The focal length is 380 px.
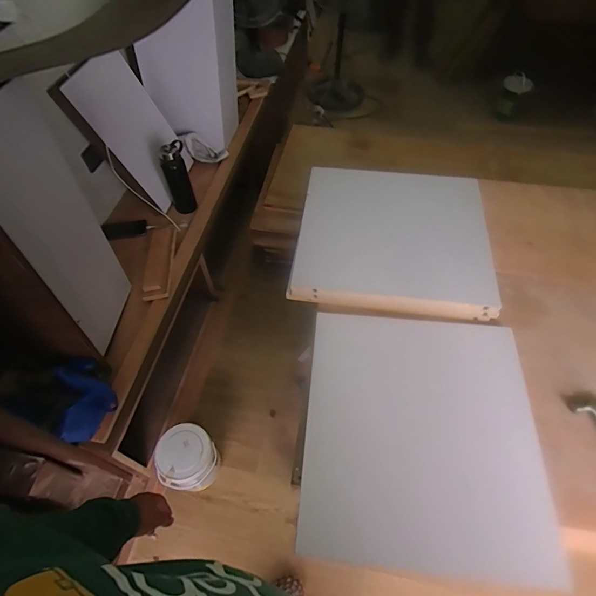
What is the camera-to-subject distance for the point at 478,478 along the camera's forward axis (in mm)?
753

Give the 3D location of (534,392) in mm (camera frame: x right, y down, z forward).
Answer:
(510, 203, 828)

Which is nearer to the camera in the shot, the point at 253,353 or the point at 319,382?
the point at 319,382

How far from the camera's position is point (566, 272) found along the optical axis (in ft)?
3.263

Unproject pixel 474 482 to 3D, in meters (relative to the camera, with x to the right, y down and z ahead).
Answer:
(0.347, 0.362, 0.752)

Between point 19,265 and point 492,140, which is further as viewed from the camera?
point 492,140

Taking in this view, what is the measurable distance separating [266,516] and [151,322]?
730mm

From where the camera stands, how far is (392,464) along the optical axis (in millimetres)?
806

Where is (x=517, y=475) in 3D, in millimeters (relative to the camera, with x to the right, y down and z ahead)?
(418, 339, 731)

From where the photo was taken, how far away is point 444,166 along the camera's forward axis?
1652mm

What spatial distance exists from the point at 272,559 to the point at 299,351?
71.9cm

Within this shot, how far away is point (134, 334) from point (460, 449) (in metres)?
0.958

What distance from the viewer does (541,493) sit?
0.712 metres

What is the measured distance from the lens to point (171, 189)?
1.486 metres

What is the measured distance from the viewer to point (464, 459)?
2.530 feet

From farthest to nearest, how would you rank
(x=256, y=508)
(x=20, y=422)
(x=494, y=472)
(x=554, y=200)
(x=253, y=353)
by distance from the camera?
(x=253, y=353), (x=256, y=508), (x=554, y=200), (x=20, y=422), (x=494, y=472)

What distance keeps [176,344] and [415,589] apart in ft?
3.825

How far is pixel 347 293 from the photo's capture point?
0.950 metres

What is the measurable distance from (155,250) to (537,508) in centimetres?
132.1

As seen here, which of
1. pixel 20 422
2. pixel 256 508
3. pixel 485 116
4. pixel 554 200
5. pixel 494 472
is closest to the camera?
pixel 494 472

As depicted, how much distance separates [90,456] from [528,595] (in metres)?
1.285

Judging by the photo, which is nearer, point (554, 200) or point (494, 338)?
point (494, 338)

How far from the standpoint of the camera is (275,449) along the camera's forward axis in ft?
4.409
